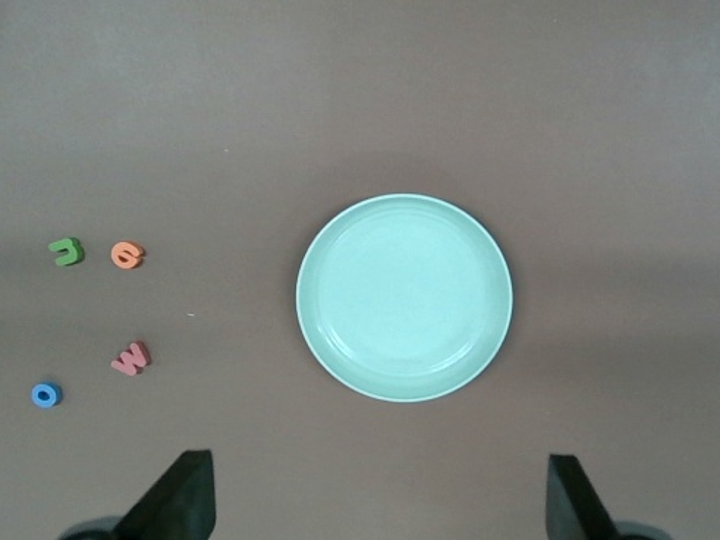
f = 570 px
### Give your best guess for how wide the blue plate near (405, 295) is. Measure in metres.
0.198 metres

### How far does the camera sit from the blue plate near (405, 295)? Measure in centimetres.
54.0 centimetres

